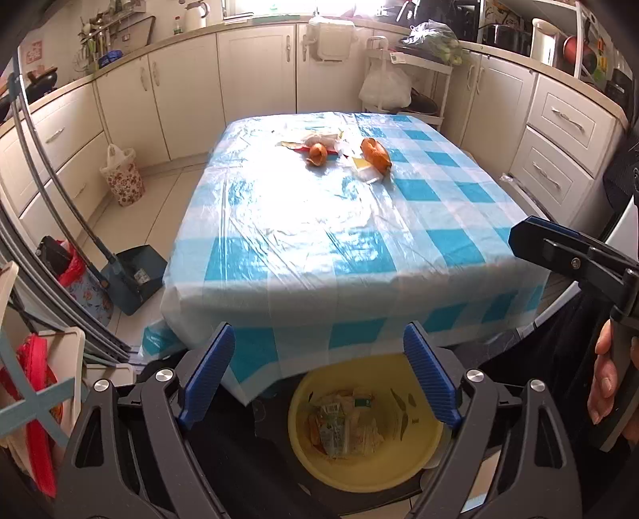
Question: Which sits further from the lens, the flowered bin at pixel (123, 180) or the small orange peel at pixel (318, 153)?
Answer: I'd go with the flowered bin.

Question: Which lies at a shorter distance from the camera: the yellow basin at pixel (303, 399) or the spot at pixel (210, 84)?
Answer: That would be the yellow basin at pixel (303, 399).

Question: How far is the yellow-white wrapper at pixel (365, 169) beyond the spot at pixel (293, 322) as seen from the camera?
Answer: 10.8cm more distance.

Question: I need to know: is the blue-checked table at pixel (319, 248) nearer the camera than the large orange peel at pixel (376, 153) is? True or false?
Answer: True

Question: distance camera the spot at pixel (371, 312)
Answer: About 21.4cm.

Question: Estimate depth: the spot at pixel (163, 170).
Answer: It's roughly 116.5cm from the lens.

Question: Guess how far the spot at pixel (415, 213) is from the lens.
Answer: Looks like 26.7cm.

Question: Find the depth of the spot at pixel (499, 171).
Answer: Estimated at 73.1cm.

